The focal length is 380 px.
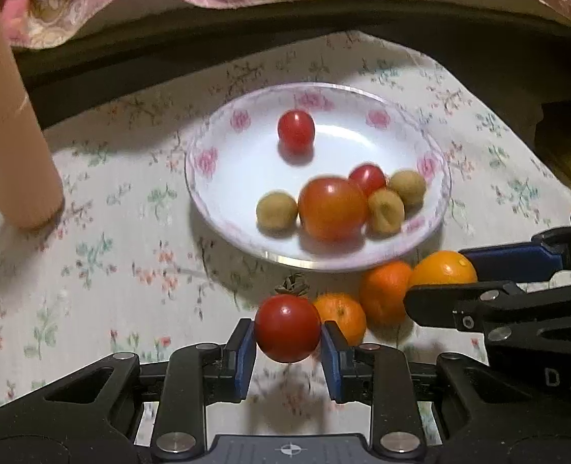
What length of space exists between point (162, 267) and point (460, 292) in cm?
18.0

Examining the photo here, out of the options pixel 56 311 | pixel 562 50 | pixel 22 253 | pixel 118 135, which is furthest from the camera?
pixel 562 50

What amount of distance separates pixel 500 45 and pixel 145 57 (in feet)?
1.639

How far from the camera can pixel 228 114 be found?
0.291m

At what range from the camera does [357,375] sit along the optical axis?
0.102 m

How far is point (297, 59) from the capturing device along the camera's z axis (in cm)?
36.7

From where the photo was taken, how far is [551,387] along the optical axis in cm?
7.6

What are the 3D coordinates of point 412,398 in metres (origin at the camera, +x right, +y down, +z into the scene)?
(0.028, 0.036, 0.074)

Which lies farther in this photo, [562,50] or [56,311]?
[562,50]

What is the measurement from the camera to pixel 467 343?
21.1 cm

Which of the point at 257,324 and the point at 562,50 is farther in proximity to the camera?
the point at 562,50

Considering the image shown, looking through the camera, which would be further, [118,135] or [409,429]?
[118,135]

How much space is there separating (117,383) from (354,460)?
5.7 cm

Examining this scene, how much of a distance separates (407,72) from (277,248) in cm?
28.9

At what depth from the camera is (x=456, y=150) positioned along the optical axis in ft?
1.037

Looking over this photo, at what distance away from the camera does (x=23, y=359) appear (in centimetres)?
18.8

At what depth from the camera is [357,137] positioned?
0.308m

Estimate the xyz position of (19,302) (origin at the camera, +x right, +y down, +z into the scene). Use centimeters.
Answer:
(-18.1, 4.7, 21.1)

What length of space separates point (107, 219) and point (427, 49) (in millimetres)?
426

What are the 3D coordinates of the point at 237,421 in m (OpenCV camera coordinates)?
(-0.026, 0.099, 0.182)

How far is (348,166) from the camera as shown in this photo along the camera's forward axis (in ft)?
0.956

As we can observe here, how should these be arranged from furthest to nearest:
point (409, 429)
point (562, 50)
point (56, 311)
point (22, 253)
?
point (562, 50) > point (22, 253) > point (56, 311) > point (409, 429)

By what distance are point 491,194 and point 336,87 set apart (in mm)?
160
